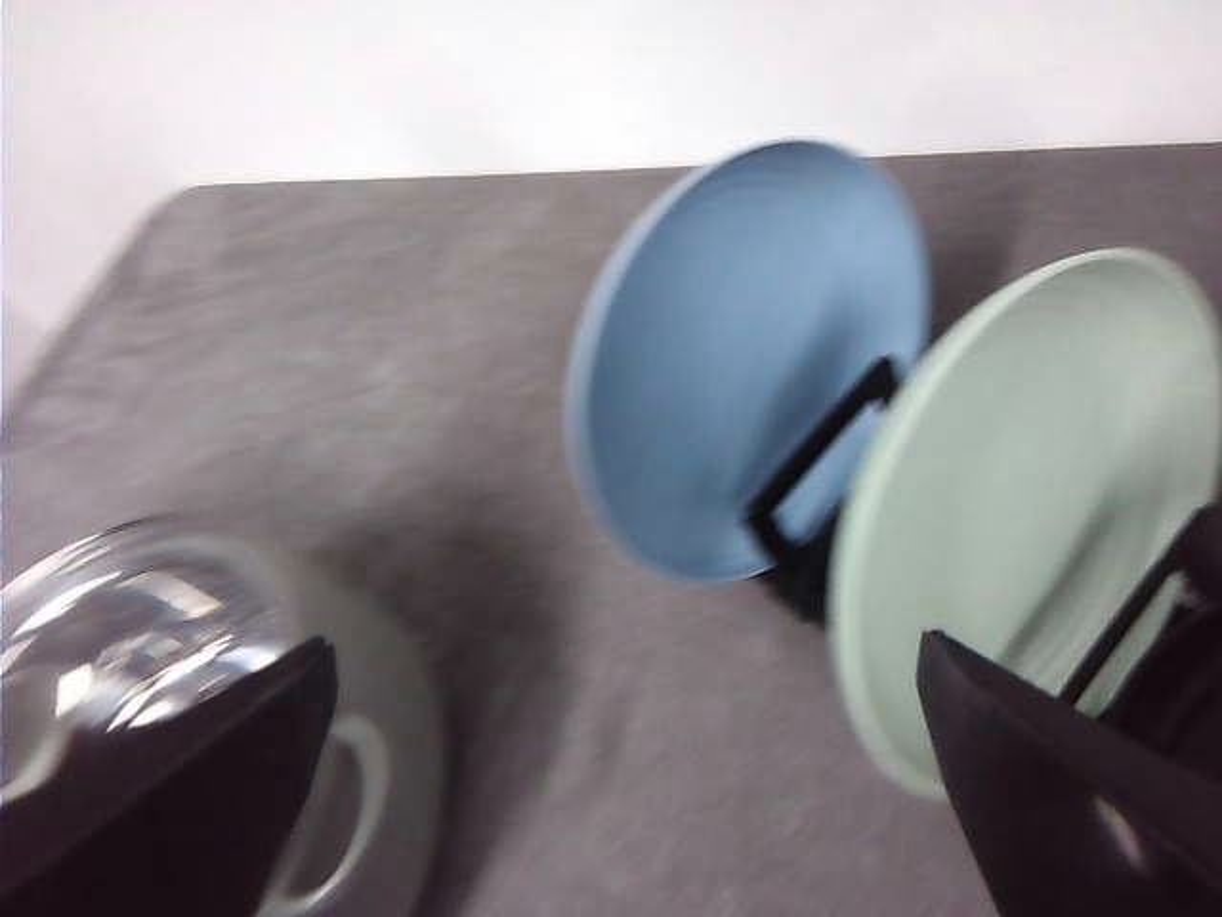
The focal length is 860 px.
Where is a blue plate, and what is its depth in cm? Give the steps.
Pixel: (774, 272)
Edge pixels: (608, 527), (864, 161)
Apparent size = sqrt((864 - 608)^2 + (527 - 161)^2) = 447 px
Physical size: about 19.4 cm
Depth = focal length * physical size / apparent size = 860 * 19.4 / 447 = 37.3 cm
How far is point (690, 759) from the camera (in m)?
0.422
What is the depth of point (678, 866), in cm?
39.9
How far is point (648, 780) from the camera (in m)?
0.424
